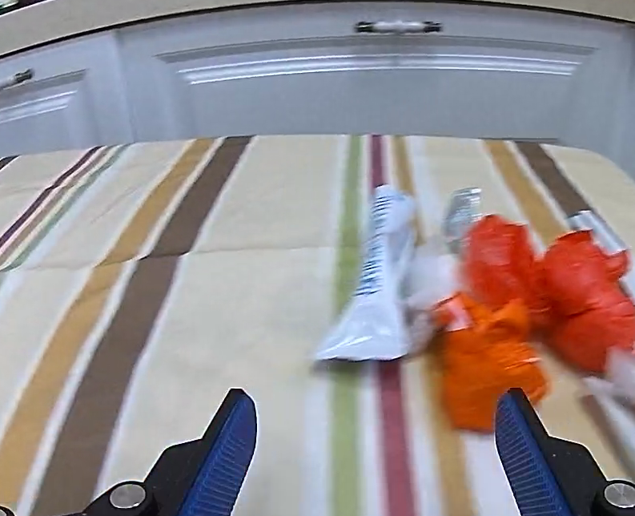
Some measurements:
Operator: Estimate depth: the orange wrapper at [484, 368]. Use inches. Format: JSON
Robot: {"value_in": 6.8}
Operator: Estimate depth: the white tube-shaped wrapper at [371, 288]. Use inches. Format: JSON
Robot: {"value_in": 8.8}
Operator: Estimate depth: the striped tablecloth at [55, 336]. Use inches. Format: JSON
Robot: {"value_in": 9.8}
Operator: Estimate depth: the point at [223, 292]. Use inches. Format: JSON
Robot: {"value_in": 10.7}
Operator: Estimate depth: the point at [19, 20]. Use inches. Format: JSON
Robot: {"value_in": 21.8}
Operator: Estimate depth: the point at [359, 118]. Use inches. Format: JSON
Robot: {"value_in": 27.4}
